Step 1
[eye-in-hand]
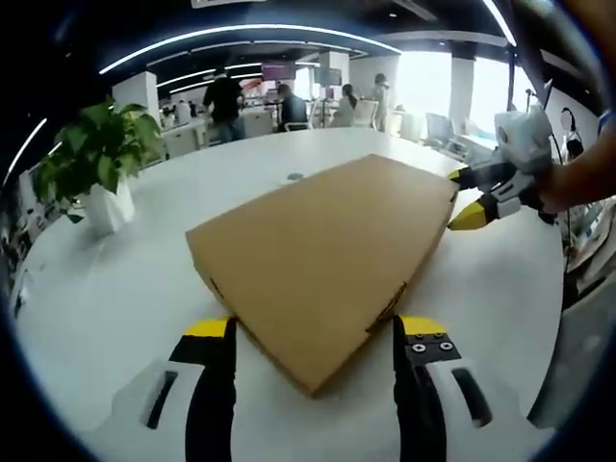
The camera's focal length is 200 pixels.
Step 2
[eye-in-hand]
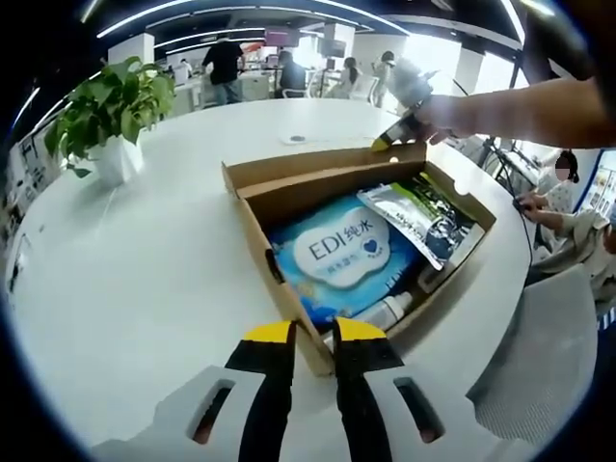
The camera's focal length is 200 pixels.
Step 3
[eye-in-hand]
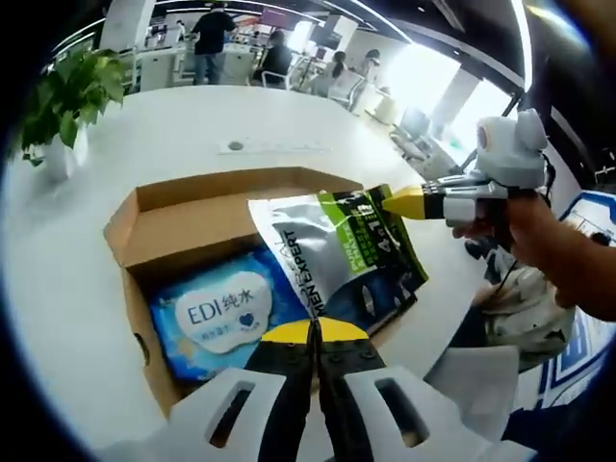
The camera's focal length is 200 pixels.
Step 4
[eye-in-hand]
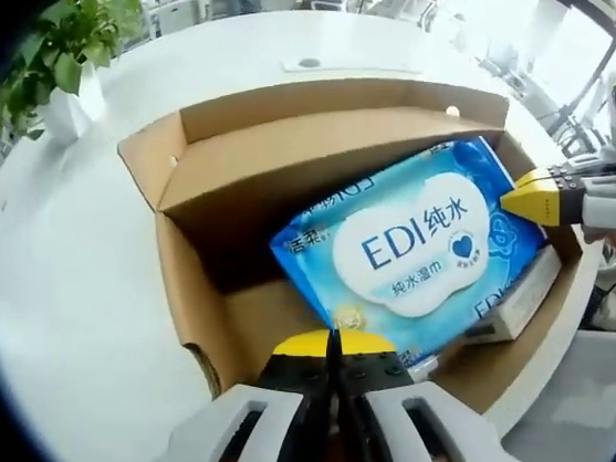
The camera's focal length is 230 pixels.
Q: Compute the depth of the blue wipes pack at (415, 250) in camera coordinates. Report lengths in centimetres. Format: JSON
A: {"estimate_cm": 12.2}
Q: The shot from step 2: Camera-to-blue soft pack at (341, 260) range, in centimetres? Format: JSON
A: {"estimate_cm": 20.1}
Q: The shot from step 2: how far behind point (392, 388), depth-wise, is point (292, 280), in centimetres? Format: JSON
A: {"estimate_cm": 14.1}
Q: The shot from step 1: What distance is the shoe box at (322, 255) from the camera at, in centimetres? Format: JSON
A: {"estimate_cm": 12.7}
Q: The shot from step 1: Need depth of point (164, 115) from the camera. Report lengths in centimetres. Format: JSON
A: {"estimate_cm": 367.3}
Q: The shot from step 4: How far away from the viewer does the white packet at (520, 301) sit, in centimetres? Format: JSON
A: {"estimate_cm": 10.7}
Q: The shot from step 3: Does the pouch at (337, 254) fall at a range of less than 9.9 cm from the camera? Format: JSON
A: {"estimate": false}
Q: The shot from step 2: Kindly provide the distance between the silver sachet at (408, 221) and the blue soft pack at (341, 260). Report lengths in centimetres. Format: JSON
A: {"estimate_cm": 8.6}
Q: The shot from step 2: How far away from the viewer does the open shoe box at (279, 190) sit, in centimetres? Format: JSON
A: {"estimate_cm": 18.9}
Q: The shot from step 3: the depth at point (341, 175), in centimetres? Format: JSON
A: {"estimate_cm": 49.9}
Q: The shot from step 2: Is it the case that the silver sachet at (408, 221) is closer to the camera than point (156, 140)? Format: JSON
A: {"estimate": true}
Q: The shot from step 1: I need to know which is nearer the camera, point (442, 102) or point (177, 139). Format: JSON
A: {"estimate": "point (177, 139)"}
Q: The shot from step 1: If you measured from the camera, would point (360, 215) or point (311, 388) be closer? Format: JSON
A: {"estimate": "point (311, 388)"}
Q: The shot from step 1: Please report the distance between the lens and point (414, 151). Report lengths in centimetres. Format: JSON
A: {"estimate_cm": 69.4}
